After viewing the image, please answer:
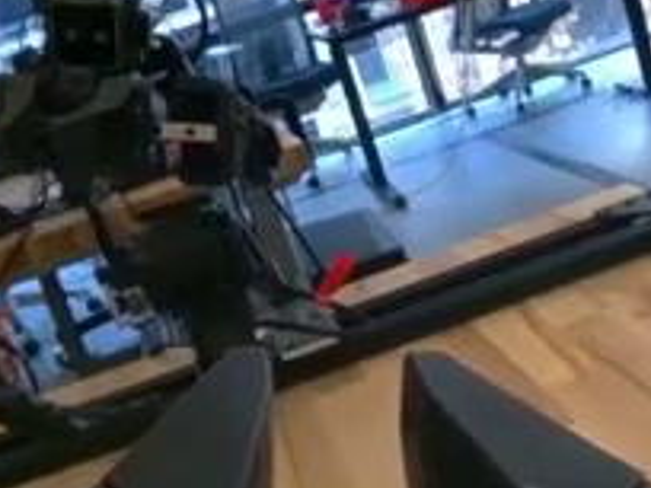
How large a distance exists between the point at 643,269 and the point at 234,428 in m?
0.75

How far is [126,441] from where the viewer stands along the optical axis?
77.6cm

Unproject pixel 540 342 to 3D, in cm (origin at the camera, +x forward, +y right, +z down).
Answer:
(72.9, 14.7, 6.8)

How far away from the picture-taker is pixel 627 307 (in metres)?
0.74

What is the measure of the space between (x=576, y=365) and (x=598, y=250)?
16.7 centimetres

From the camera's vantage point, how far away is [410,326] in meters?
0.81

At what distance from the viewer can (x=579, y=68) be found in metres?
5.03

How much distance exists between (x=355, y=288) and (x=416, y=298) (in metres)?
0.08

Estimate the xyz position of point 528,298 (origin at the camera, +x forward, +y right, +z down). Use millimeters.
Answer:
(811, 154, 41)

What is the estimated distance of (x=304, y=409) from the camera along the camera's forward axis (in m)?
0.73

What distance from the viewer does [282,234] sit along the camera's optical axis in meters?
0.81

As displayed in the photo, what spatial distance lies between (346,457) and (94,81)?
27.3 centimetres

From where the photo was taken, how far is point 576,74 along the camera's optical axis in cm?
508.2

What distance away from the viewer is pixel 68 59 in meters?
0.60

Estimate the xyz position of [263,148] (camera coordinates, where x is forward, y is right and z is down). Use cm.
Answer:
(78.7, -4.8, -7.3)

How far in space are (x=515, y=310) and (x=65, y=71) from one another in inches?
15.03

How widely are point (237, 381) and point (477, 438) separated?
0.87 inches

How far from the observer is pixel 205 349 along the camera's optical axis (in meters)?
0.80
